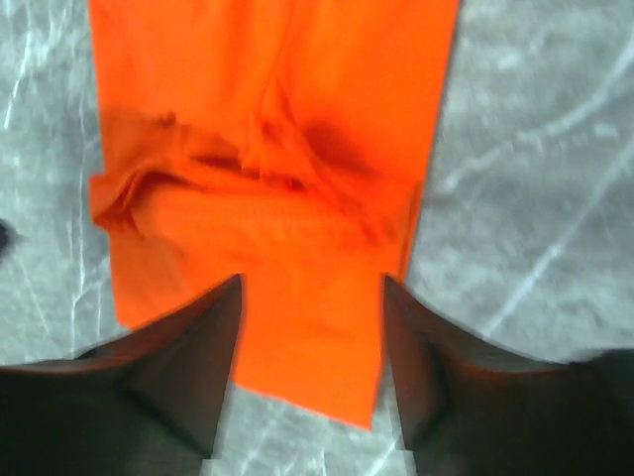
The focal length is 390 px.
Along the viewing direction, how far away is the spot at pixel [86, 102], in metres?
0.260 m

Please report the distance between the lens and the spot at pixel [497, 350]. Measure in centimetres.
7.8 cm

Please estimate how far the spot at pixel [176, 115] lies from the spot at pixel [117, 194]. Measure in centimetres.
6.0 cm

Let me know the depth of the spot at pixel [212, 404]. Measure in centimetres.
10.7 cm

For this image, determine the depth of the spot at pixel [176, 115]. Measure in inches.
8.2 in

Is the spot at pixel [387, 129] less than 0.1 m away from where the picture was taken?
no

